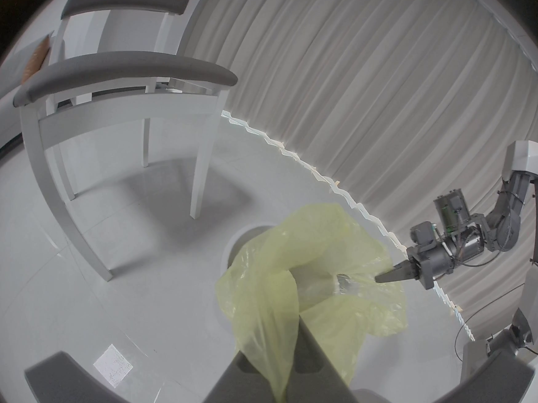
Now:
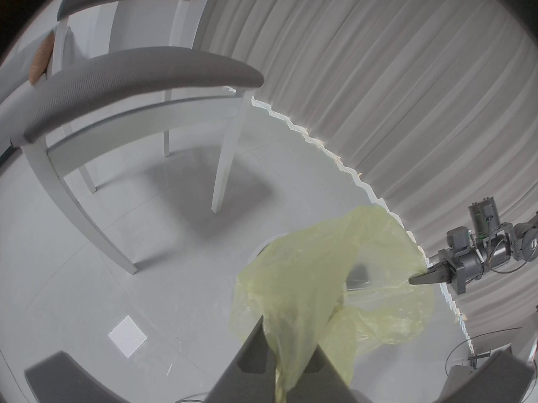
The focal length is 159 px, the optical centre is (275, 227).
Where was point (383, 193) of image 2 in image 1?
[361, 198]
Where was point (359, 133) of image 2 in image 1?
[332, 143]
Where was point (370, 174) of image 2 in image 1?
[347, 180]
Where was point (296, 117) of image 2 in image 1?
[272, 132]
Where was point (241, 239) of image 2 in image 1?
[221, 244]
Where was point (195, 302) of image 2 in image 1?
[174, 310]
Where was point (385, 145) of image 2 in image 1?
[358, 152]
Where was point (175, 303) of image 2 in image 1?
[152, 312]
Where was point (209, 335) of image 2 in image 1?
[191, 346]
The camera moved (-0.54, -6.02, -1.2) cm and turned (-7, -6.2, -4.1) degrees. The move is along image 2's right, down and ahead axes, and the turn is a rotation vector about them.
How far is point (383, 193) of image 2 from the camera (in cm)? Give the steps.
Same point in image 1: (361, 198)
Lens distortion: too large to triangulate
Estimated depth: about 115.6 cm
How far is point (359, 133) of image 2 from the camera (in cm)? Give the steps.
Same point in image 1: (332, 143)
Lens distortion: too large to triangulate
Estimated depth: about 100.6 cm
